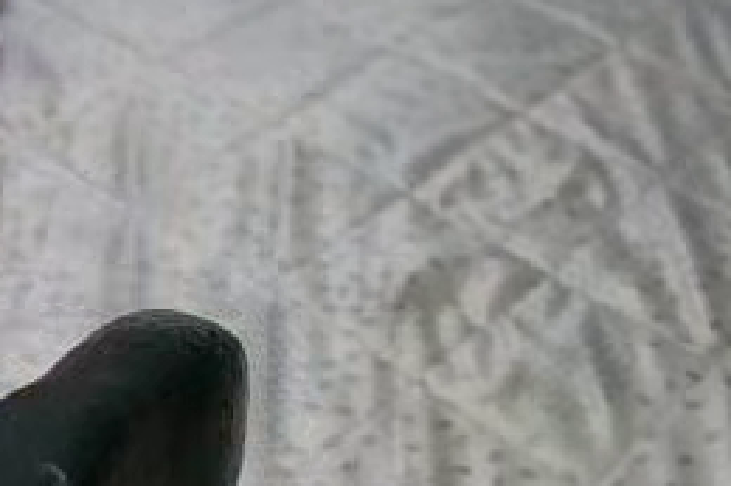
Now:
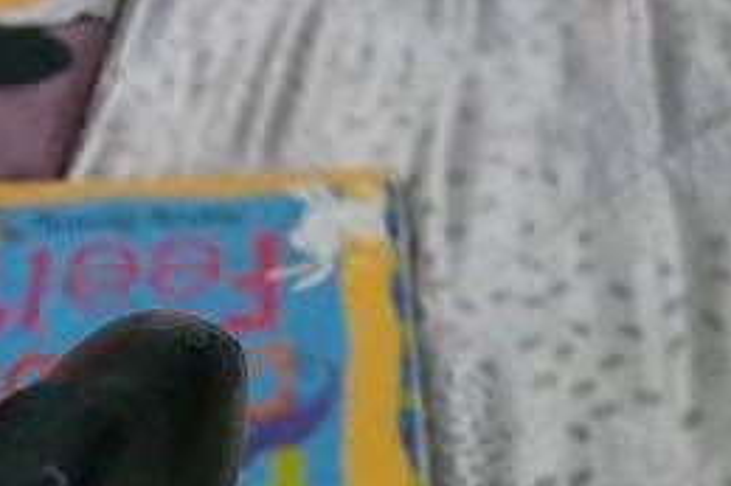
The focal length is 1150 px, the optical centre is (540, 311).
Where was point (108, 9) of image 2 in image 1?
out of view
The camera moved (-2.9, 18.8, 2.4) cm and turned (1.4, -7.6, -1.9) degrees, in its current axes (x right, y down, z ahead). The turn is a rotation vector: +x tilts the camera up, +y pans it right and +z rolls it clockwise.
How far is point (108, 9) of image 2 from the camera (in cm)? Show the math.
Same point in image 1: out of view, so can't triangulate
Depth ~ 47.1 cm
